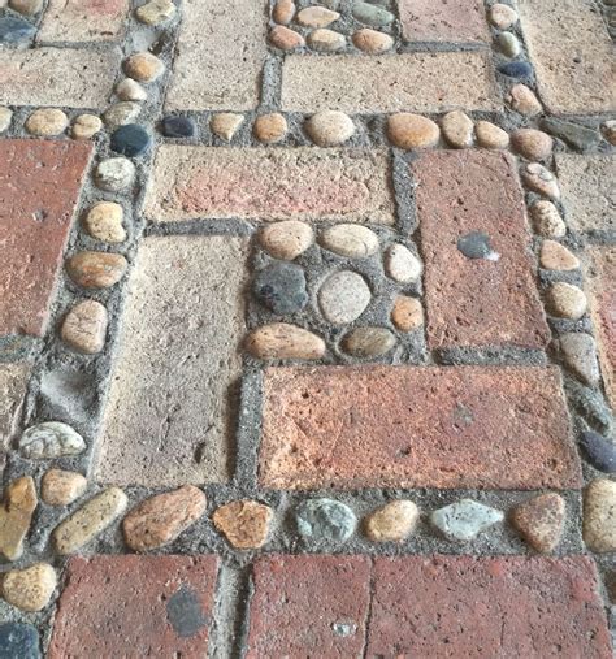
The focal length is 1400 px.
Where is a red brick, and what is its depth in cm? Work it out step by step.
Position in the image: (416, 429)
Edge pixels: (263, 426), (569, 432)
Span in the image = √((569 - 263)² + (432 - 426)²) = 306 px
True span ≈ 20.1 cm
Distance from the camera = focal length · true span / span in the image = 1400 · 20.1 / 306 = 92.0 cm
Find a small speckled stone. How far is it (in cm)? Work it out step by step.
Position in the image: (285, 342)
Edge pixels: (246, 341), (324, 346)
Span in the image = √((324 - 246)² + (346 - 341)²) = 78 px
True span ≈ 5.3 cm
Distance from the camera = focal length · true span / span in the image = 1400 · 5.3 / 78 = 95.1 cm
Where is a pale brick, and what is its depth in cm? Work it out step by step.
Position in the image: (176, 364)
Edge pixels: (152, 484), (199, 237)
Span in the image = √((199 - 152)² + (484 - 237)²) = 251 px
True span ≈ 17.1 cm
Distance from the camera = focal length · true span / span in the image = 1400 · 17.1 / 251 = 95.4 cm
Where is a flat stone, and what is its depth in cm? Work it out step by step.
Position in the image: (163, 517)
Edge pixels: (125, 541), (204, 494)
Span in the image = √((204 - 125)² + (541 - 494)²) = 92 px
True span ≈ 5.7 cm
Distance from the camera = focal length · true span / span in the image = 1400 · 5.7 / 92 = 86.7 cm
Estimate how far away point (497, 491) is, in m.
0.883
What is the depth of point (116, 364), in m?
0.953
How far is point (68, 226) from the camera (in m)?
1.027
